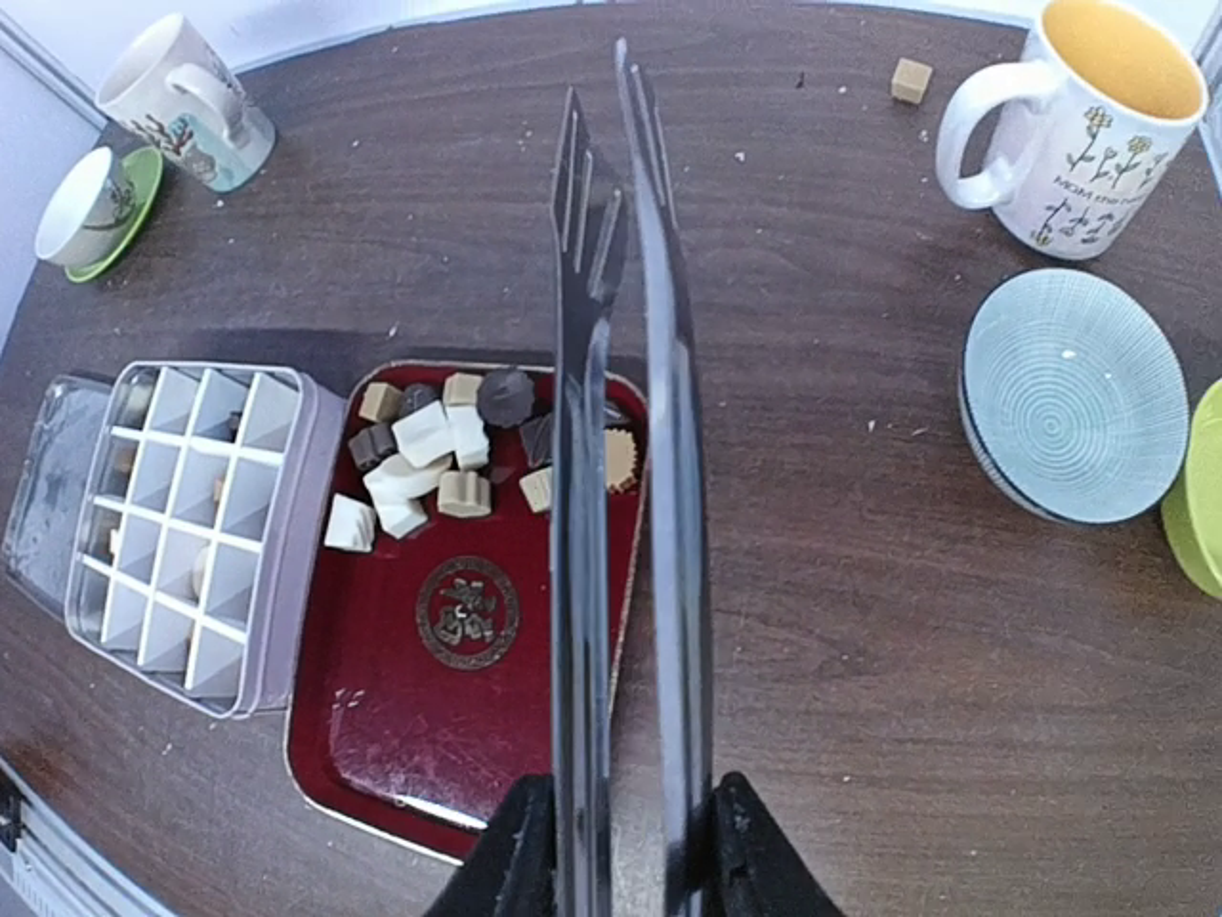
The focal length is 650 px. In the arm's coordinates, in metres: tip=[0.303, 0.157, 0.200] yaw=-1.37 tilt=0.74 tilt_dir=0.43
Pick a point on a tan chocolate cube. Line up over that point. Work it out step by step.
Tan chocolate cube: at (909, 81)
Spot straight below the gripper: (630, 800)
Error right in the image ≈ 0.142 m
Error up in the image ≈ 0.328 m
Image right, in the arm's axes = (cos(yaw), sin(yaw)) = (cos(-1.37), sin(-1.37)) = (0.199, -0.980)
Image up, in the arm's axes = (-sin(yaw), cos(yaw)) = (0.980, 0.199)
Move = error right × image right + error up × image up = 0.142 × (0.199, -0.980) + 0.328 × (0.980, 0.199) = (0.350, -0.074) m
Target = tip + move = (0.303, 0.157) + (0.350, -0.074) = (0.653, 0.083) m
Distance to move = √(0.350² + (-0.074)²) = 0.358 m
Lined up already (within 0.02 m)? 0.358 ≥ 0.02, so no
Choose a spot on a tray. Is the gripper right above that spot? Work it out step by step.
Tray: at (409, 736)
Spot straight below the gripper: (630, 800)
Error right in the image ≈ -0.152 m
Error up in the image ≈ -0.020 m (as if seen from straight overhead; perspective puts the point's pixel above the landing spot)
Image right, in the arm's axes = (cos(yaw), sin(yaw)) = (cos(-1.37), sin(-1.37)) = (0.199, -0.980)
Image up, in the arm's axes = (-sin(yaw), cos(yaw)) = (0.980, 0.199)
Move = error right × image right + error up × image up = -0.152 × (0.199, -0.980) + (-0.020) × (0.980, 0.199) = (-0.050, 0.145) m
Target = tip + move = (0.303, 0.157) + (-0.050, 0.145) = (0.253, 0.302) m
Distance to move = √((-0.050)² + 0.145²) = 0.153 m
Lined up (within 0.02 m)? 0.153 ≥ 0.02, so no
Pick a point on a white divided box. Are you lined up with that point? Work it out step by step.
White divided box: at (188, 495)
Spot straight below the gripper: (630, 800)
Error right in the image ≈ -0.284 m
Error up in the image ≈ 0.100 m
Image right, in the arm's axes = (cos(yaw), sin(yaw)) = (cos(-1.37), sin(-1.37)) = (0.199, -0.980)
Image up, in the arm's axes = (-sin(yaw), cos(yaw)) = (0.980, 0.199)
Move = error right × image right + error up × image up = -0.284 × (0.199, -0.980) + 0.100 × (0.980, 0.199) = (0.041, 0.298) m
Target = tip + move = (0.303, 0.157) + (0.041, 0.298) = (0.344, 0.455) m
Distance to move = √(0.041² + 0.298²) = 0.301 m
Lined up (within 0.02 m)? 0.301 ≥ 0.02, so no
